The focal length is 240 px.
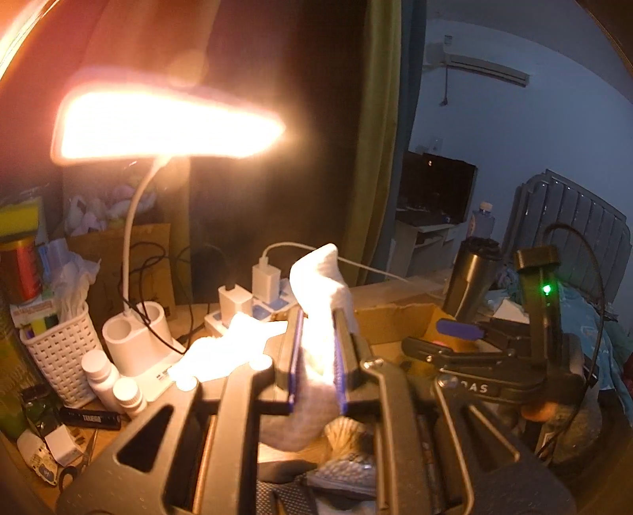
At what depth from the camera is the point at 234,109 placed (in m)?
0.113

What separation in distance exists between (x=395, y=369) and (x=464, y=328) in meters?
0.200

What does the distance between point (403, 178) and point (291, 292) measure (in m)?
1.363

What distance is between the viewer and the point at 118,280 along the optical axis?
9.88 inches

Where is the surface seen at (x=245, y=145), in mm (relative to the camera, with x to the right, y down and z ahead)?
(-50, -79, 156)

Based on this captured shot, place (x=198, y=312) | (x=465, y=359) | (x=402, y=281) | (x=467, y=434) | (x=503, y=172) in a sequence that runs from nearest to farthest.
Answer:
(x=467, y=434) → (x=465, y=359) → (x=198, y=312) → (x=402, y=281) → (x=503, y=172)

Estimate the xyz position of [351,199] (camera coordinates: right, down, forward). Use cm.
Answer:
(14.1, -21.6, 90.3)

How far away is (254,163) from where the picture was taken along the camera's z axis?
0.693m

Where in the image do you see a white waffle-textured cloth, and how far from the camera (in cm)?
(317, 285), 12.8 cm

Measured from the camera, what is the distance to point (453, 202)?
153.6 cm

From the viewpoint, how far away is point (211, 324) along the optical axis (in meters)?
0.315

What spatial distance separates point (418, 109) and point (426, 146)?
0.370 m

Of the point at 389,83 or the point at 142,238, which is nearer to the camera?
the point at 142,238

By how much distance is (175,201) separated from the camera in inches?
14.08

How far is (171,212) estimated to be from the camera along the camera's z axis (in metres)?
0.359

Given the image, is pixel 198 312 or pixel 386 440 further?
pixel 198 312

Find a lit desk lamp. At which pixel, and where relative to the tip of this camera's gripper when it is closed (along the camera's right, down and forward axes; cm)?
[166, 123], offset (-7.1, -9.8, -4.3)

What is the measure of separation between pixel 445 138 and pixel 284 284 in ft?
6.525

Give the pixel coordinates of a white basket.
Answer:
[59, 353]

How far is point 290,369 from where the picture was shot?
0.254 ft
